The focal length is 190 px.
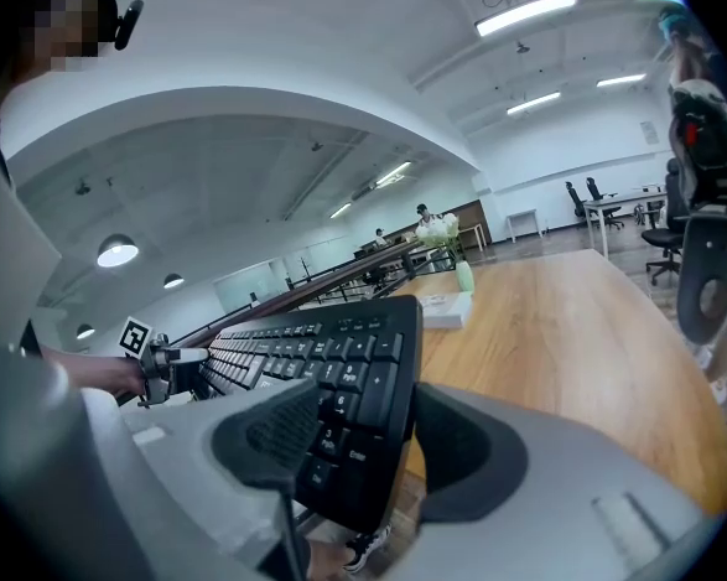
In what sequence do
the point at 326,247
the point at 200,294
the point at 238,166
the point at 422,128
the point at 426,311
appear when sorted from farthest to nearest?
the point at 326,247, the point at 200,294, the point at 238,166, the point at 422,128, the point at 426,311

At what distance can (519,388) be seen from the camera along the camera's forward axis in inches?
8.65

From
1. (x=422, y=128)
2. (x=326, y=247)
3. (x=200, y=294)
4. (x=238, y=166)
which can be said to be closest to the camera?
(x=422, y=128)

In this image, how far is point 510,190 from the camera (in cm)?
375.7

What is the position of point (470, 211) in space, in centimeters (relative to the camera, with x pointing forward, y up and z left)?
(481.4, 234.6, -314.1)

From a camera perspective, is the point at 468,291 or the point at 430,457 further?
the point at 468,291

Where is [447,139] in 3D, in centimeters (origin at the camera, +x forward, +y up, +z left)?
(263.6, 273.2, -150.9)

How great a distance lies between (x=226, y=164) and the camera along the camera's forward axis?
2461 mm

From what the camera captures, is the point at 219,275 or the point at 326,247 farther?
the point at 326,247

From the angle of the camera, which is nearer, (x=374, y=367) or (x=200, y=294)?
(x=374, y=367)

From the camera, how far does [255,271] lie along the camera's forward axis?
5.166 meters

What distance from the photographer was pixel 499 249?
3.942 m

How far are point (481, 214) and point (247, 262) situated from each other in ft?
22.991

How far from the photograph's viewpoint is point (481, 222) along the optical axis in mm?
4703

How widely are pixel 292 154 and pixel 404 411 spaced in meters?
4.228

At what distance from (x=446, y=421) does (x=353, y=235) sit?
615.4cm

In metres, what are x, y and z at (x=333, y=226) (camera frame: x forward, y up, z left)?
(5.951, 2.132, 0.988)

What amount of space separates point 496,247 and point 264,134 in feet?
18.371

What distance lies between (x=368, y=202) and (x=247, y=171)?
397.4 centimetres

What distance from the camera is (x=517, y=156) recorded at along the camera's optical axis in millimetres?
3262

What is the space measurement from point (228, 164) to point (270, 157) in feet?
2.574

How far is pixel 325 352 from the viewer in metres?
0.114

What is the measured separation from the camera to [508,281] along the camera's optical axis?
591 mm
